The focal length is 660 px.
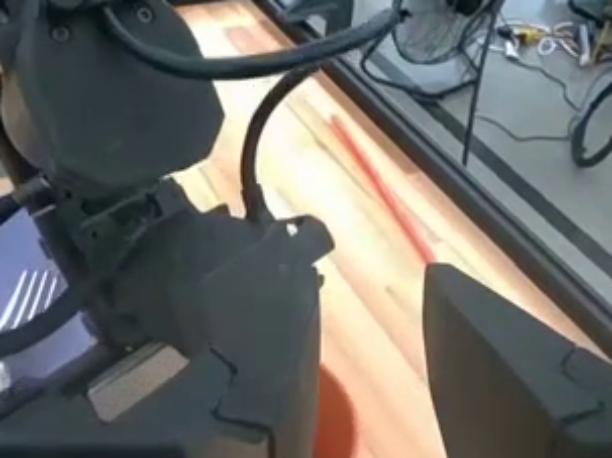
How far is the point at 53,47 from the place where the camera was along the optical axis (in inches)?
8.07

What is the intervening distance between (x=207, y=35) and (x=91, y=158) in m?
0.54

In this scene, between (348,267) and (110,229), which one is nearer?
(110,229)

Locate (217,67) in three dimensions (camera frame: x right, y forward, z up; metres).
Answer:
(-0.030, 0.216, 0.054)

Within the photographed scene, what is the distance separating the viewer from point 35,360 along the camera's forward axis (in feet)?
1.26

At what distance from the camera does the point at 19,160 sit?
275 mm

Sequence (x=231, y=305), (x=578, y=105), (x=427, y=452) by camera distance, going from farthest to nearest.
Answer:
(x=578, y=105), (x=427, y=452), (x=231, y=305)

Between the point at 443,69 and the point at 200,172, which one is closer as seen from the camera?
the point at 200,172

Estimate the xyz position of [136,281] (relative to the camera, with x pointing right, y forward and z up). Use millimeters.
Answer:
(-66, 260, -20)

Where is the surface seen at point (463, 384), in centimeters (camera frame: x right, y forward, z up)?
(2.1, 8.7, -2.0)

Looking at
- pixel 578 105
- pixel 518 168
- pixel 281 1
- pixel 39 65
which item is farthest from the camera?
pixel 578 105

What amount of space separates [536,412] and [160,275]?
8.03 inches

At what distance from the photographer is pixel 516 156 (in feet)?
6.85

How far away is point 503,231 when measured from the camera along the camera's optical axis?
51.8 cm

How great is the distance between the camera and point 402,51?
219.9 centimetres

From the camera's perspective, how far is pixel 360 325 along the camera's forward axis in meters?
0.45

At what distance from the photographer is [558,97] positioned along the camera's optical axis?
2383 mm

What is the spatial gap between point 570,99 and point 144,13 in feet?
7.97

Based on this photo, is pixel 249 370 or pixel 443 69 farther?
pixel 443 69

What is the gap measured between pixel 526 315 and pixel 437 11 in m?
2.25

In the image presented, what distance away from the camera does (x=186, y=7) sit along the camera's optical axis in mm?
754

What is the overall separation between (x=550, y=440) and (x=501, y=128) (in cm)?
225.6

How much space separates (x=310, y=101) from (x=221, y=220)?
39.3cm
